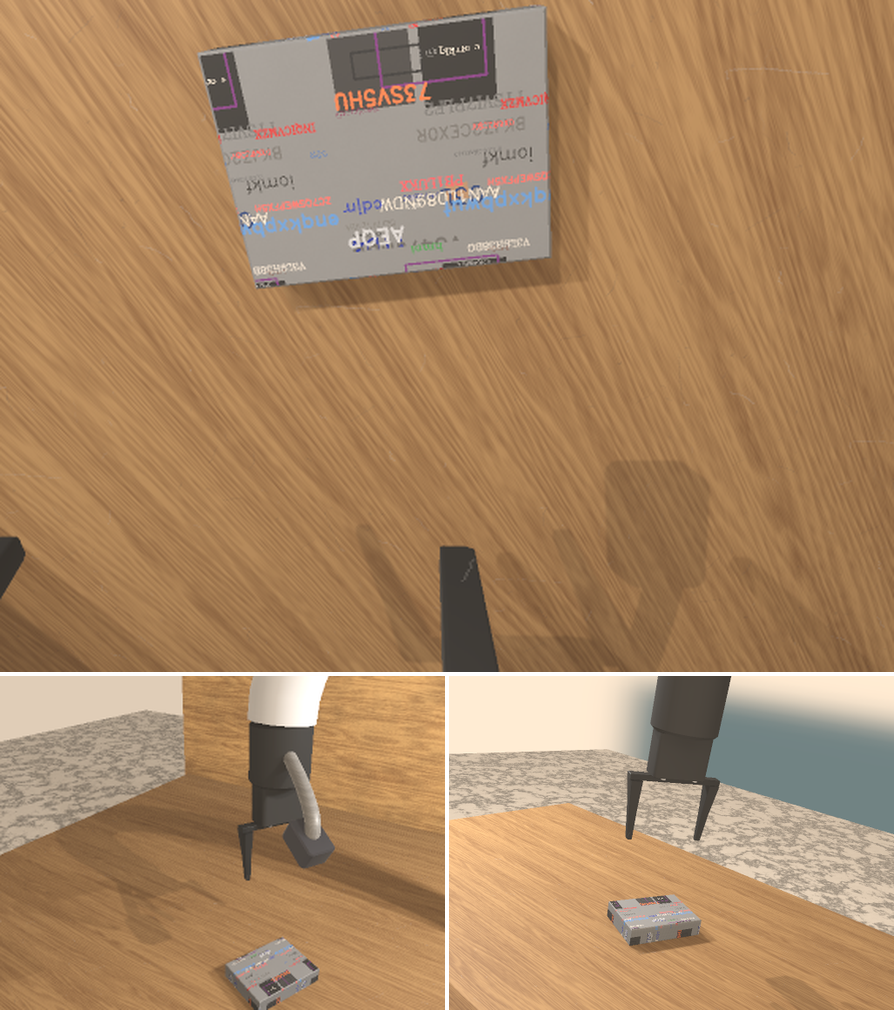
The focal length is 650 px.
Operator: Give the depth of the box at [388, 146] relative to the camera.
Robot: 187 mm
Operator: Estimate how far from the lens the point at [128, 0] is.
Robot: 186 mm
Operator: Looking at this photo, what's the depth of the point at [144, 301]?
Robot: 230 mm
